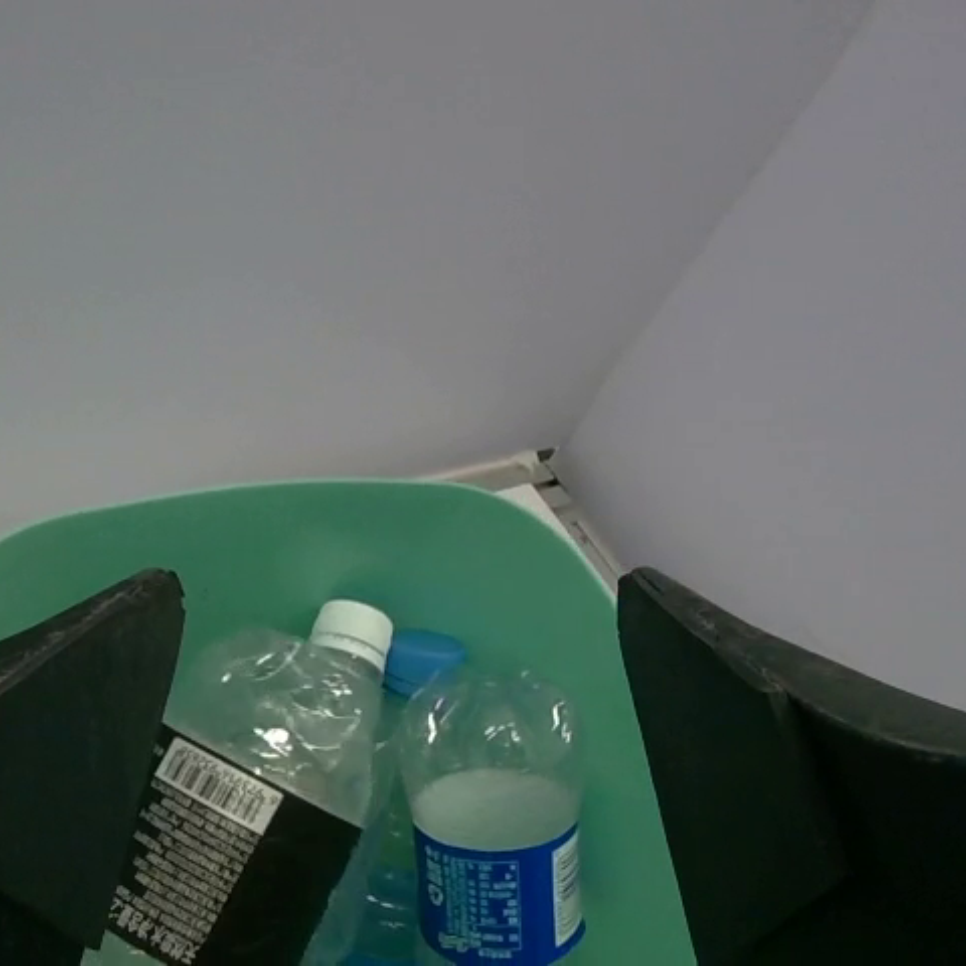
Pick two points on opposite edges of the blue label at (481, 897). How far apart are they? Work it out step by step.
True size ≈ 5.1 cm
Edge pixels: (419, 899), (578, 895)
Size in the image = √((578 − 419)² + (899 − 895)²) = 159 px
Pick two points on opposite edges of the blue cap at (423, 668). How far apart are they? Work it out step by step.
True size ≈ 2.3 cm
Edge pixels: (418, 690), (433, 632)
Size in the image = √((433 − 418)² + (690 − 632)²) = 60 px
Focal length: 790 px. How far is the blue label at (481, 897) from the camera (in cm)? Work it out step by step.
Distance from the camera = focal length × true size ÷ size in the image = 790 × 5.1 ÷ 159 = 25.3 cm
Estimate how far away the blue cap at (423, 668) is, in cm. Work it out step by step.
Distance from the camera = focal length × true size ÷ size in the image = 790 × 2.3 ÷ 60 = 30.3 cm
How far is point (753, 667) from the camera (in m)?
0.093
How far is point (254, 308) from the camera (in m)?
0.417
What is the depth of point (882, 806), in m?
0.063
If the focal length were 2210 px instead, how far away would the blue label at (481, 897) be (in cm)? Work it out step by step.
Distance from the camera = focal length × true size ÷ size in the image = 2210 × 5.1 ÷ 159 = 70.9 cm
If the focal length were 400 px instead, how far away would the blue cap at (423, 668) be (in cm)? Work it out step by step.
Distance from the camera = focal length × true size ÷ size in the image = 400 × 2.3 ÷ 60 = 15.3 cm
